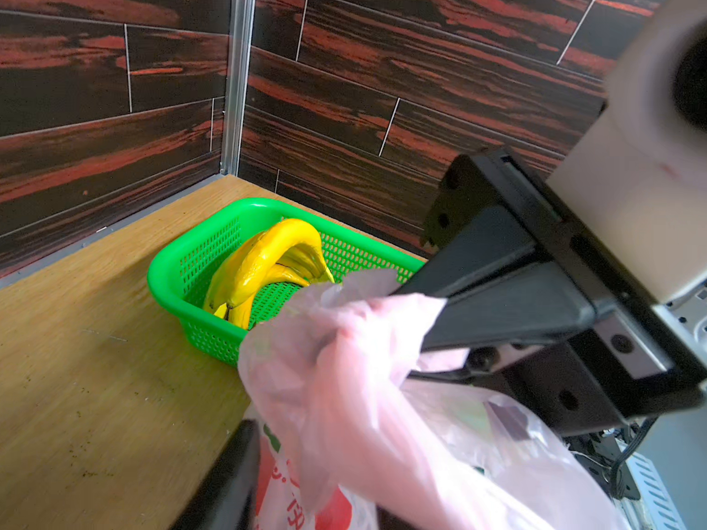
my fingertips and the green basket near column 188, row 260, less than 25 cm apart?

No

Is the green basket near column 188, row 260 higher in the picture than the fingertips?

Yes

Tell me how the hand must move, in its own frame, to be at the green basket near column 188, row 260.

15.0 cm left, 8.1 cm down, 27.8 cm forward

